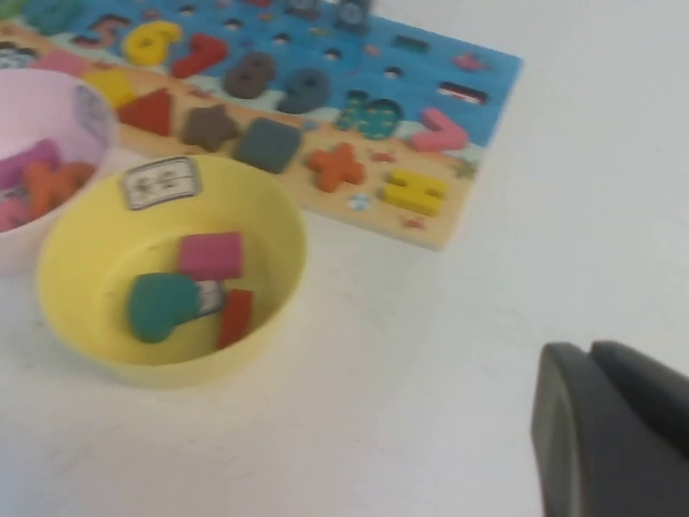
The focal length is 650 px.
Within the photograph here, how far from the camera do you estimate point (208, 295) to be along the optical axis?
33.0cm

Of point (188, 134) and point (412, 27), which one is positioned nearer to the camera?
point (188, 134)

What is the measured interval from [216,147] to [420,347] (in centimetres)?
17.2

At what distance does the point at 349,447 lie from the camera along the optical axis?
0.29 metres

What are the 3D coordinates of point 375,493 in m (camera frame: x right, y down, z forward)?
(0.017, 0.099, 0.284)

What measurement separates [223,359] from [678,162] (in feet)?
1.01

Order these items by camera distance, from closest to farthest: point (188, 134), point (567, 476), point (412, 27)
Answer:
point (567, 476)
point (188, 134)
point (412, 27)

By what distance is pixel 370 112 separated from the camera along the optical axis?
415 mm

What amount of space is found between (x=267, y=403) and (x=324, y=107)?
0.660 ft

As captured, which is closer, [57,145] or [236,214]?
[236,214]

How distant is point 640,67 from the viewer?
45.6cm

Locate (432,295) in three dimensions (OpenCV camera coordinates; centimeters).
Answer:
(5.1, 1.6, 34.3)

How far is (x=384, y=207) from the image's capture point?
1.219ft

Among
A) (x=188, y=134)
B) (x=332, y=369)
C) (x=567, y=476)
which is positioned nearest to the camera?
(x=567, y=476)

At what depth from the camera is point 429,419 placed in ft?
1.00

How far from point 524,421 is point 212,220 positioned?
189mm

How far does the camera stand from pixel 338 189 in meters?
0.38

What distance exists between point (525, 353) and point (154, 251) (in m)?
0.20

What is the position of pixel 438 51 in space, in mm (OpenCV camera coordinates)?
(71, -149, 452)

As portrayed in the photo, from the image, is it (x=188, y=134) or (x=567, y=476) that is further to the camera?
(x=188, y=134)

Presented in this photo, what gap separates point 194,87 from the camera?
0.42m

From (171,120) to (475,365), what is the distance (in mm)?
234

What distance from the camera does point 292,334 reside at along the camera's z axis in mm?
326
